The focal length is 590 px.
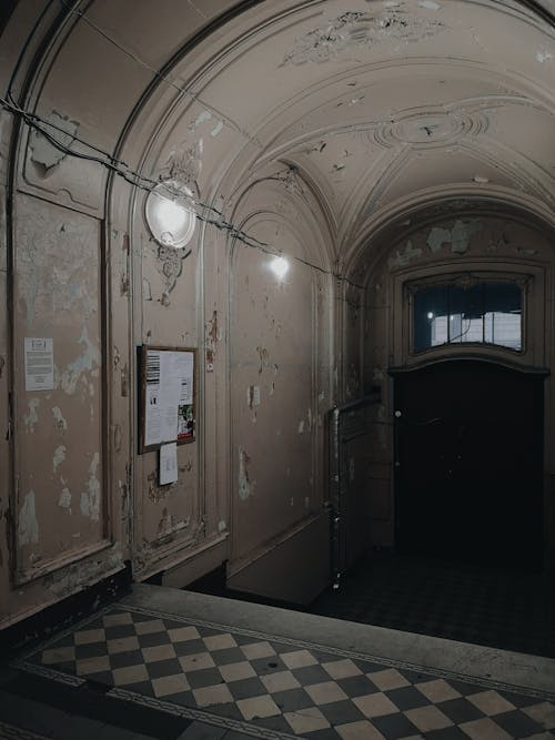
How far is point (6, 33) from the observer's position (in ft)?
8.50

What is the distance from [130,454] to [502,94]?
3.67m

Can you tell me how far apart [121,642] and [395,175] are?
5.12 m

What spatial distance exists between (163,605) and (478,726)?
1856 mm

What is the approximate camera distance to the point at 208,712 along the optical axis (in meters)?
2.38

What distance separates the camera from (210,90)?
366cm

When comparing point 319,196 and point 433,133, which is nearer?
point 433,133

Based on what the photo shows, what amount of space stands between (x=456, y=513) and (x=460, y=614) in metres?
1.90

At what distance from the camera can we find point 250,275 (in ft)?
17.3

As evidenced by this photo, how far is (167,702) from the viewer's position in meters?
2.46

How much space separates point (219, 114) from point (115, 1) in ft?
4.00

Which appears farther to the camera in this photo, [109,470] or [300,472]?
[300,472]

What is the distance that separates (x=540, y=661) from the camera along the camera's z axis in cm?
280

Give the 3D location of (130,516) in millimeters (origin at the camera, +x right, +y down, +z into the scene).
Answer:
(-926, 923, 3688)

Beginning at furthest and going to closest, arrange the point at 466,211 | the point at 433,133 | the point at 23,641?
the point at 466,211 → the point at 433,133 → the point at 23,641

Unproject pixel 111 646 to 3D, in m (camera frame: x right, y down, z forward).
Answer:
(-0.83, 1.39, 2.95)

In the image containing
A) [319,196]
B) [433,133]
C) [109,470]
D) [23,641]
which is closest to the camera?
[23,641]

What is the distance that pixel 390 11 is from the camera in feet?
10.8

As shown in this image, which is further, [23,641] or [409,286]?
[409,286]

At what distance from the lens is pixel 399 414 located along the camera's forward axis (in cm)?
830

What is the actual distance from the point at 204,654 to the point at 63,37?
9.97 ft

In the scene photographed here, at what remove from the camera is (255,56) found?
3537mm

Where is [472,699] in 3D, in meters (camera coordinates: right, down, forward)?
(0.82, 1.39, 2.46)
